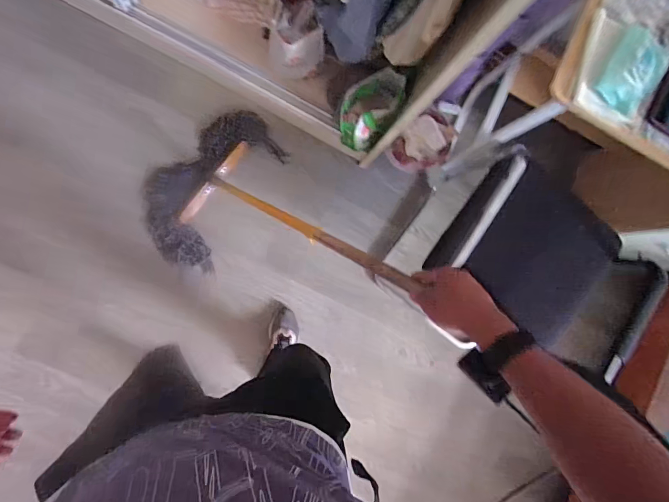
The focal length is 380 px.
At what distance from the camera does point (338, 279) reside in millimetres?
1601

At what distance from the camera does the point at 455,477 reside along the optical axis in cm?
140.9

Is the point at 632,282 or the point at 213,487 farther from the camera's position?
the point at 632,282

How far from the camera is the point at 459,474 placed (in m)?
1.403

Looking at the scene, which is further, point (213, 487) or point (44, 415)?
point (44, 415)

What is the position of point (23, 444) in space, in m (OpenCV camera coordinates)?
(-1.049, 0.653, 1.296)

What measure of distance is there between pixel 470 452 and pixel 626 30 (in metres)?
1.349

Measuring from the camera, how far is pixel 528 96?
5.004 ft

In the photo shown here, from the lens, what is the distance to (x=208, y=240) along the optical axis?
1400 millimetres

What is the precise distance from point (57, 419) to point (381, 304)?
1.239 m

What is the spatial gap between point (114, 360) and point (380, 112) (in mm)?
1301

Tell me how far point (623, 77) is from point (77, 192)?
1.755 meters

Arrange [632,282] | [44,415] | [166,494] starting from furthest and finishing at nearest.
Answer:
[44,415] → [632,282] → [166,494]

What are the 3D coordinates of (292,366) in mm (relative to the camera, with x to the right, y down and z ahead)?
(-114, 310, 1033)

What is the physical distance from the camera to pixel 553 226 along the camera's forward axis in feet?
4.386

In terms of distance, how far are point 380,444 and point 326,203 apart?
3.292 feet

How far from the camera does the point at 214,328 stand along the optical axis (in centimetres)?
147.1

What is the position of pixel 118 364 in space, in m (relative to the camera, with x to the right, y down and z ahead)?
(-0.807, 0.421, 1.431)

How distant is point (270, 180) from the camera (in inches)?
59.64

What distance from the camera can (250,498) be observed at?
0.275 m

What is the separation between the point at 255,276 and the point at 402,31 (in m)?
0.987

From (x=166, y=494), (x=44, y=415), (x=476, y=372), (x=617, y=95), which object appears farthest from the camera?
(x=44, y=415)

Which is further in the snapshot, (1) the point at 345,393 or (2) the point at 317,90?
(1) the point at 345,393
